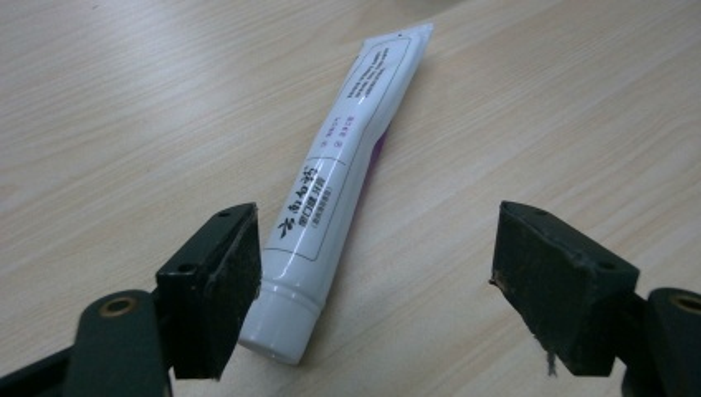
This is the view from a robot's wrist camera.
> How wide should I open the fingers to get around the white toothpaste tube in metres? Return JSON.
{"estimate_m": 0.027}
> Estimate how far from the lens the white toothpaste tube is. Use metres. Return JSON.
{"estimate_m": 0.130}
